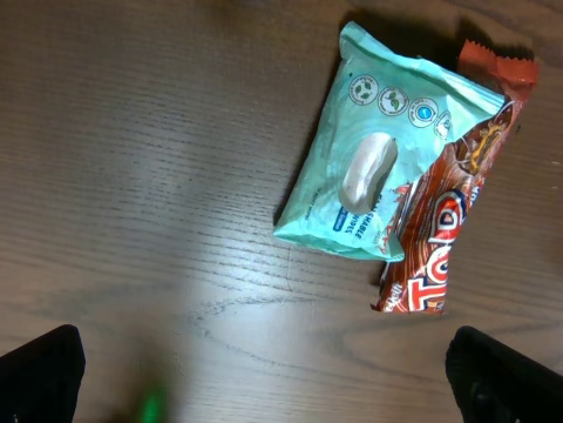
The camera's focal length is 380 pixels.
- how far till the fingertips are even with the teal packet at x=404, y=106
I need it in mm.
= 112
- Which way in the onboard image, up or down, gets the tool pointing at the teal packet at x=404, y=106?
= up
- Is the teal packet at x=404, y=106 left or right of the gripper, and by how much in mm? Positive means left.
= -66
